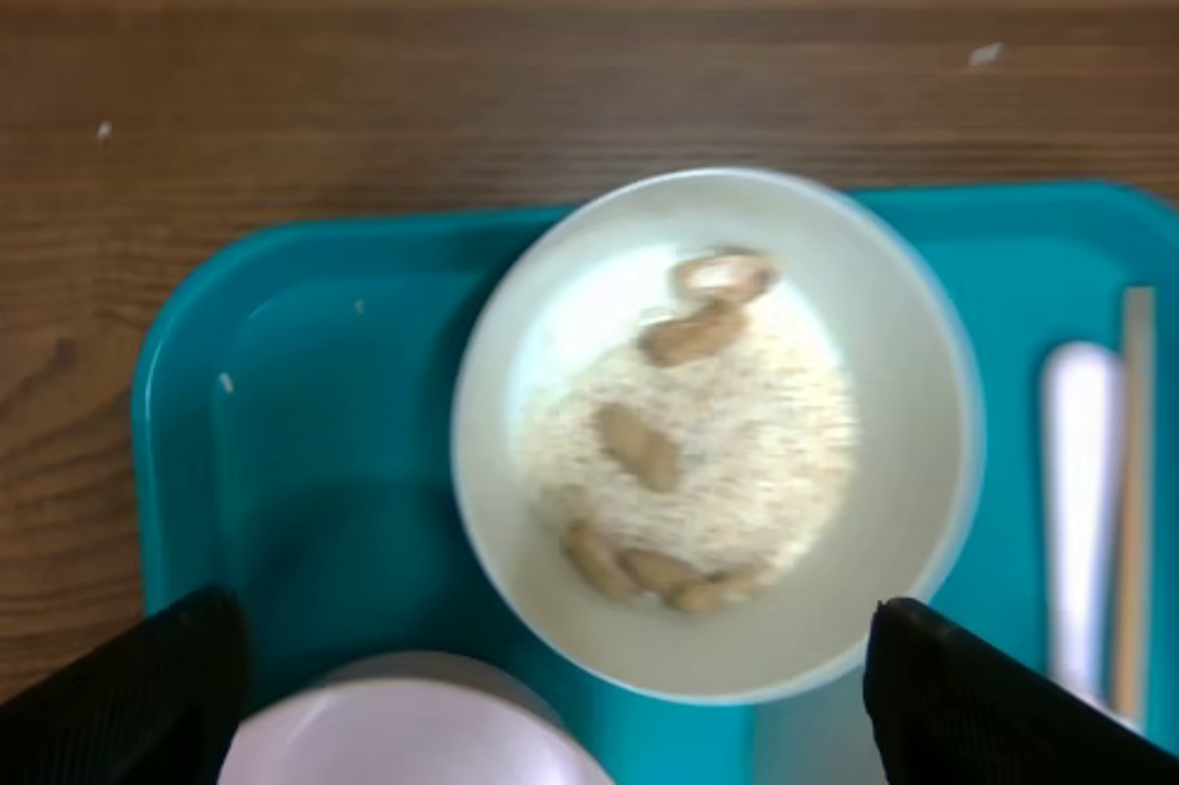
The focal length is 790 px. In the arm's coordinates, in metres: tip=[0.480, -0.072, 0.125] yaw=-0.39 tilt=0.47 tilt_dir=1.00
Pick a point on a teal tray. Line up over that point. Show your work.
Teal tray: at (302, 351)
Where the gripper would land: (519, 484)
Gap right in the picture ≈ -0.058 m
Gap up in the picture ≈ 0.033 m
Picture right, in the arm's axes = (cos(yaw), sin(yaw)) = (cos(-0.39), sin(-0.39)) = (0.925, -0.380)
Picture up, in the arm's axes = (-sin(yaw), cos(yaw)) = (0.380, 0.925)
Move = gap right × picture right + gap up × picture up = -0.058 × (0.925, -0.380) + 0.033 × (0.380, 0.925) = (-0.041, 0.053) m
Goal = tip + move = (0.480, -0.072) + (-0.041, 0.053) = (0.439, -0.019) m
Distance to move = √((-0.041)² + 0.053²) = 0.067 m
Lined up already (within 0.02 m)? 0.067 ≥ 0.02, so no
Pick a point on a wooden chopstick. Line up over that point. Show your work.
Wooden chopstick: at (1138, 339)
Where the gripper would land: (519, 484)
Gap right in the picture ≈ 0.180 m
Gap up in the picture ≈ 0.041 m
Picture right, in the arm's axes = (cos(yaw), sin(yaw)) = (cos(-0.39), sin(-0.39)) = (0.925, -0.380)
Picture up, in the arm's axes = (-sin(yaw), cos(yaw)) = (0.380, 0.925)
Move = gap right × picture right + gap up × picture up = 0.180 × (0.925, -0.380) + 0.041 × (0.380, 0.925) = (0.182, -0.030) m
Goal = tip + move = (0.480, -0.072) + (0.182, -0.030) = (0.662, -0.102) m
Distance to move = √(0.182² + (-0.030)²) = 0.184 m
Lined up already (within 0.02 m)? 0.184 ≥ 0.02, so no
